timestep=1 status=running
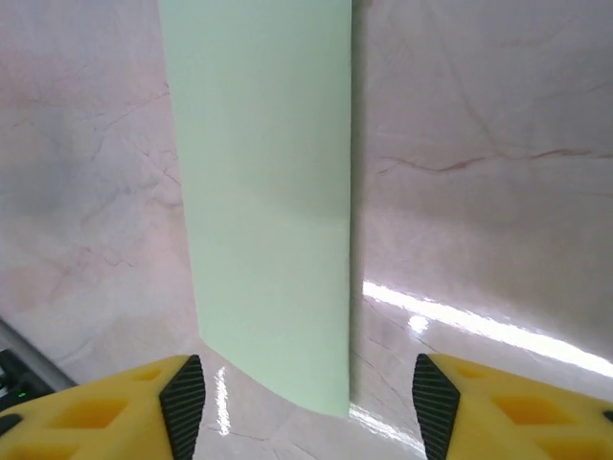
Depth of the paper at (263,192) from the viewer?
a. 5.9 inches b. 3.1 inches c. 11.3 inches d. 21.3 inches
a.

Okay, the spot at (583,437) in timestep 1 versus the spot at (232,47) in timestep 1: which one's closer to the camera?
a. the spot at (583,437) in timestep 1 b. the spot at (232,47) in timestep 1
a.

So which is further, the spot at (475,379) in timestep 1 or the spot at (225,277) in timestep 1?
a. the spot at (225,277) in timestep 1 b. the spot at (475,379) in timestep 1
a.

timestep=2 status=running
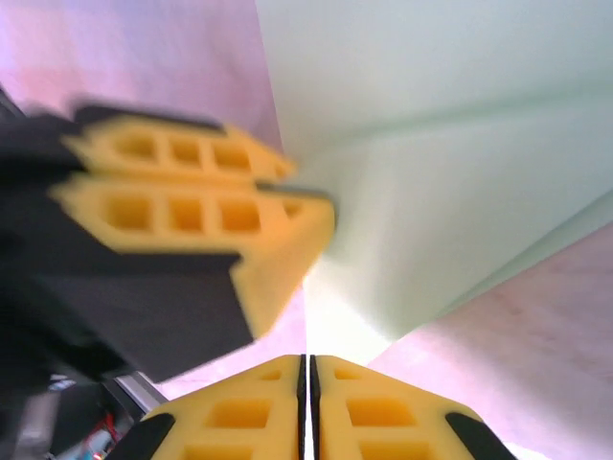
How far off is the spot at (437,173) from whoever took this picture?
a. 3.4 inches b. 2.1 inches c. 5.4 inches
a.

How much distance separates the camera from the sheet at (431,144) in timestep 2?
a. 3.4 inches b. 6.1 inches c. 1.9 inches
a.

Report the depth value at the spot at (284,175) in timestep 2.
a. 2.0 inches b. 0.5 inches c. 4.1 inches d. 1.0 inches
c.

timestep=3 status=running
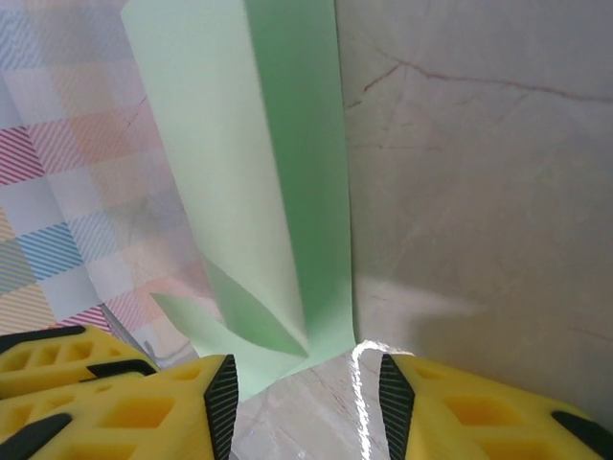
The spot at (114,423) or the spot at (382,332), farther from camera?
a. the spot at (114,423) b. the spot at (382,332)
b.

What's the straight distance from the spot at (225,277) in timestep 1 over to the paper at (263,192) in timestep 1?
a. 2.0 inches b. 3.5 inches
a.

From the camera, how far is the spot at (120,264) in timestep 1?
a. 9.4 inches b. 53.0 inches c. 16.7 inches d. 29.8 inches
a.

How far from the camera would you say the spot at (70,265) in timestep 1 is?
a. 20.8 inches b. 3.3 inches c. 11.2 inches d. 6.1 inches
c.

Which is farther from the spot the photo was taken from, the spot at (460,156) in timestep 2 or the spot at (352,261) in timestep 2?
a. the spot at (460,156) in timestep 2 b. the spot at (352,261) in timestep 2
b.

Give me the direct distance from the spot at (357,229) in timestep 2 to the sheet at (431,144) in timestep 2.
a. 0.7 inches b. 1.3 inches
b.

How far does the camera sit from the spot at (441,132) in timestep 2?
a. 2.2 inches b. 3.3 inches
b.

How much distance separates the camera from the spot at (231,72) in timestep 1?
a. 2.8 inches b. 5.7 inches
b.

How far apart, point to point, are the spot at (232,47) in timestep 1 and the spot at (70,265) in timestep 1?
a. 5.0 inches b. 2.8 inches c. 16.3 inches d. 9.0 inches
d.

